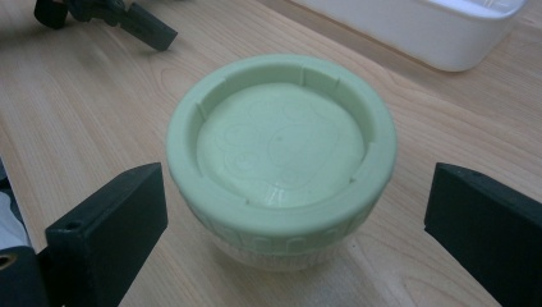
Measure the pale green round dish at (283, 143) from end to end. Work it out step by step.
True span ≈ 7.6 cm
Edge pixels: (202, 222), (361, 81)
Span in pixels = √((361 - 202)² + (222 - 81)²) = 213 px
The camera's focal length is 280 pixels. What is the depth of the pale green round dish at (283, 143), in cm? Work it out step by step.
Depth = focal length · true span / span in pixels = 280 · 7.6 / 213 = 10.0 cm
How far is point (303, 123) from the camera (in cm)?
10.9
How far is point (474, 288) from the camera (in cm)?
13.0
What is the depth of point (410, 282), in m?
0.133
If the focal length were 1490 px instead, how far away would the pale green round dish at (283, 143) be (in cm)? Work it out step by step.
Depth = focal length · true span / span in pixels = 1490 · 7.6 / 213 = 53.2 cm
